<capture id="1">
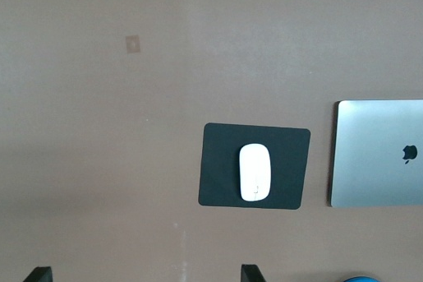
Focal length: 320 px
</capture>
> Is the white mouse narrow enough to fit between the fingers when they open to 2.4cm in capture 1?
no
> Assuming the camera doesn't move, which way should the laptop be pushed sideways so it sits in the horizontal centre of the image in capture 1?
left
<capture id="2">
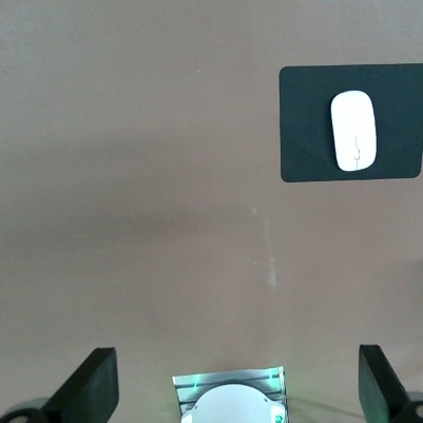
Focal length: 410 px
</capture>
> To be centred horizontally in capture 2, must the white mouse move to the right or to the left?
left
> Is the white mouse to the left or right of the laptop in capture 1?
left
